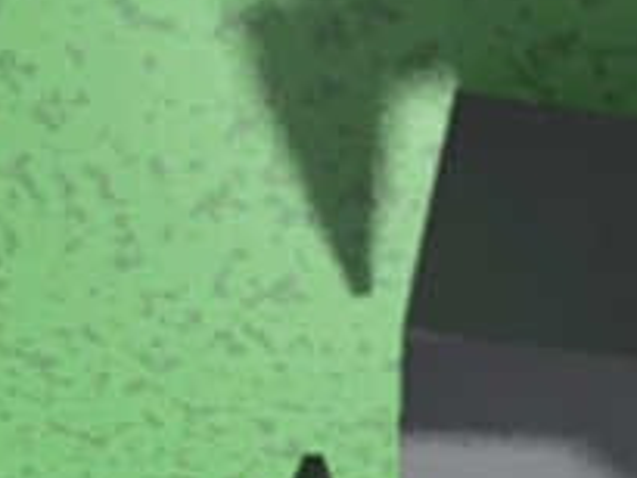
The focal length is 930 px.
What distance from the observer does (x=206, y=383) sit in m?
0.191

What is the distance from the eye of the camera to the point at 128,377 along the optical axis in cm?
19.6

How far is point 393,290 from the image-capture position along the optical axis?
0.159m

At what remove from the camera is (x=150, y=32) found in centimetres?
13.5

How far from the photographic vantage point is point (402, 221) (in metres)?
0.148
